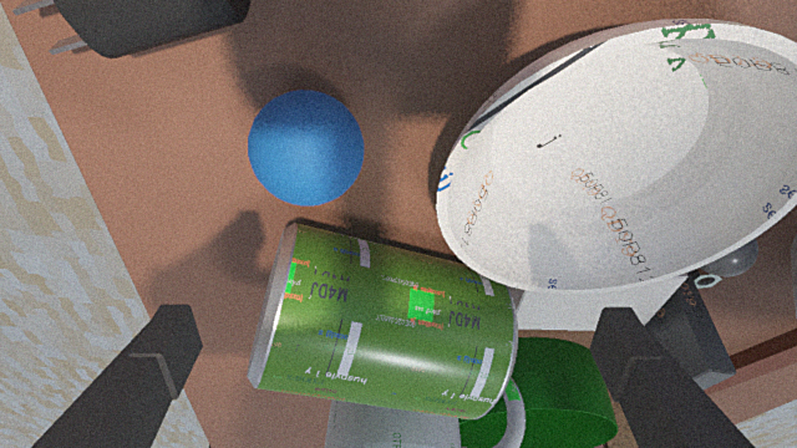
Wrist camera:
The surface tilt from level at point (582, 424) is 90°.
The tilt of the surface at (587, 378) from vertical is 1°.
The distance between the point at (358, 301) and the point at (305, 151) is 7 cm.
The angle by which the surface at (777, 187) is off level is 69°.
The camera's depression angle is 40°.
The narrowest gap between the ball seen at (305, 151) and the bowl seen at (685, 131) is 3 cm.
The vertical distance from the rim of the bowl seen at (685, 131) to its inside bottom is 3 cm.
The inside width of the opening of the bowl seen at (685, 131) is 11 cm.
